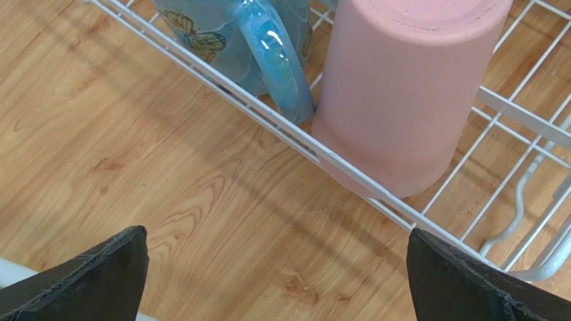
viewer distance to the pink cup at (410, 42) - 16.5 centimetres
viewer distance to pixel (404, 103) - 19.2 centimetres
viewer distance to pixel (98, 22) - 41.4 centimetres
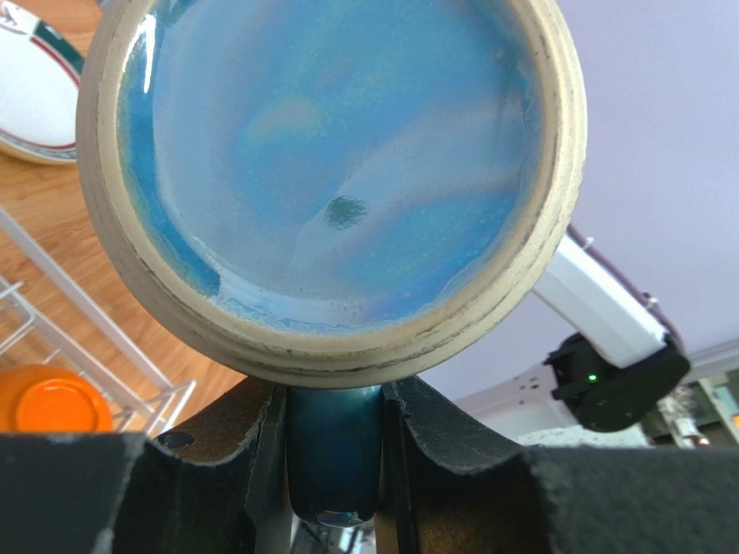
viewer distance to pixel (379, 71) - 9.0 centimetres
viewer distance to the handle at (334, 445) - 10.1 centimetres
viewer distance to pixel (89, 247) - 51.6 centimetres
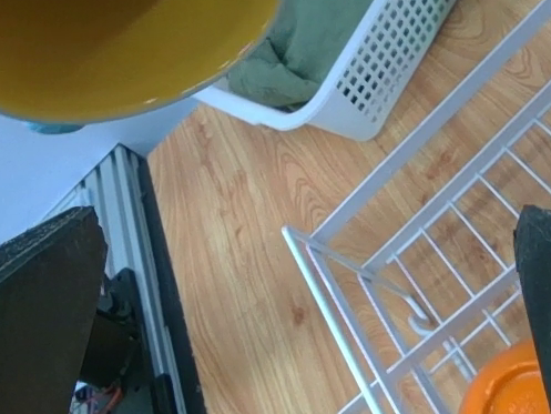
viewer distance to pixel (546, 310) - 12.7 centimetres
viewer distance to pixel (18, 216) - 96.3 centimetres
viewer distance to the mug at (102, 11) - 20.6 centimetres
